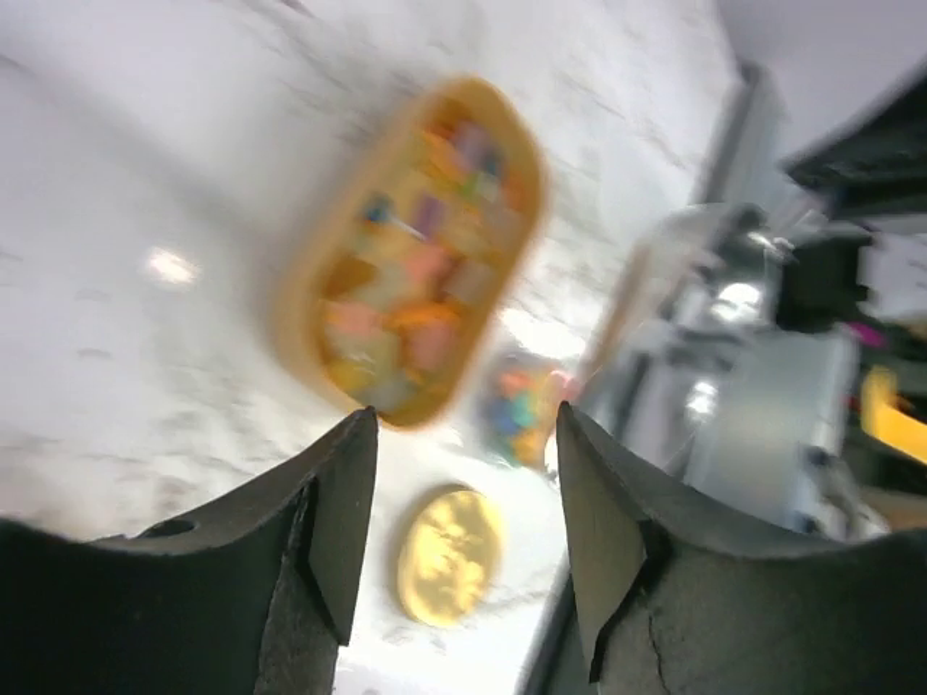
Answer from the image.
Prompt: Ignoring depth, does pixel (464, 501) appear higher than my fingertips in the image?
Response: no

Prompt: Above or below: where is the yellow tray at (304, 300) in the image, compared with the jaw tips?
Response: above

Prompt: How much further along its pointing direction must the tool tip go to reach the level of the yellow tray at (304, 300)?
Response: about 8.6 centimeters

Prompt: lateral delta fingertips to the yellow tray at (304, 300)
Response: left by 6.8 centimeters

